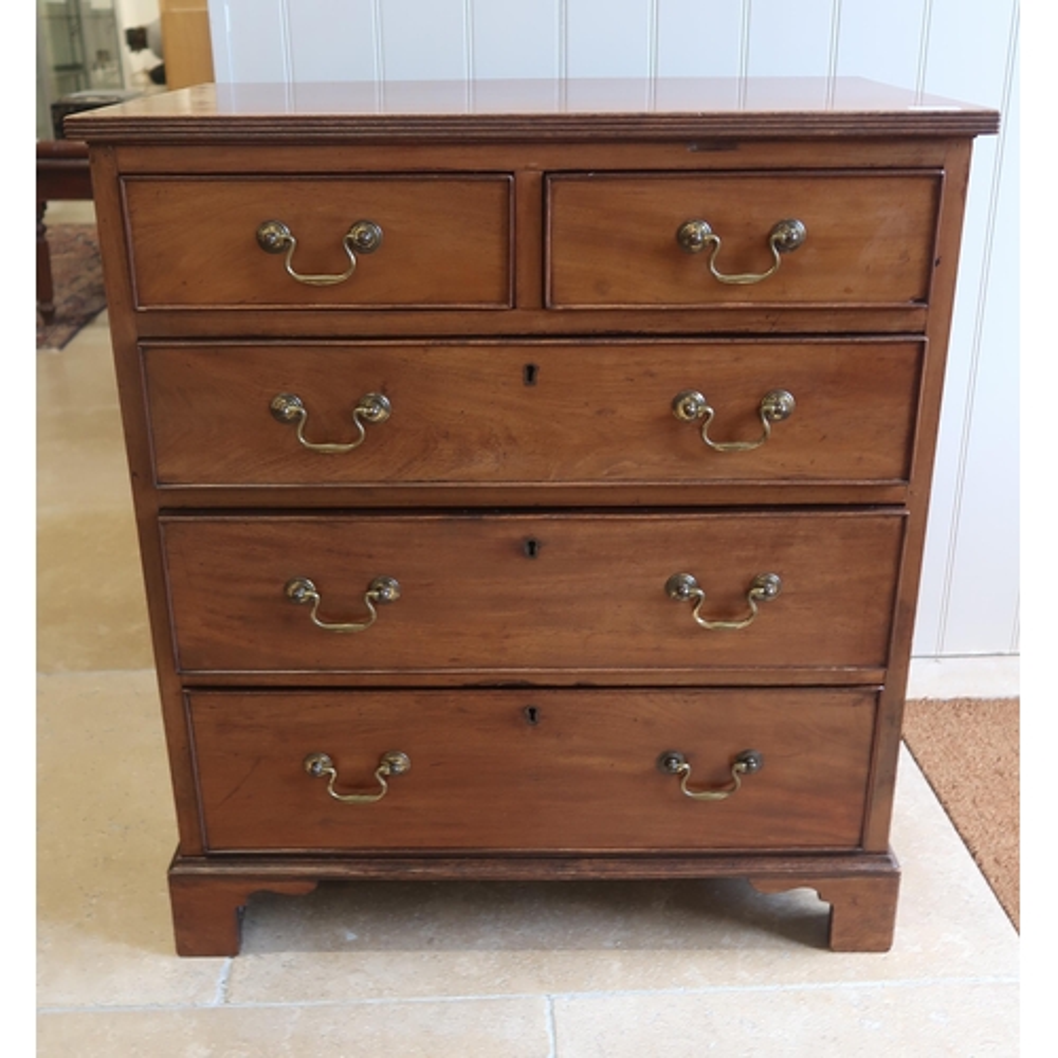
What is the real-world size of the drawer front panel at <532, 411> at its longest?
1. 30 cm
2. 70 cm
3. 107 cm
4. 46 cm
2
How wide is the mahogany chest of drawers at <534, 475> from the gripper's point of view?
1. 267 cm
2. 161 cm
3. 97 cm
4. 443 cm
3
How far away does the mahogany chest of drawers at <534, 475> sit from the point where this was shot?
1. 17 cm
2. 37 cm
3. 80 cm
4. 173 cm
4
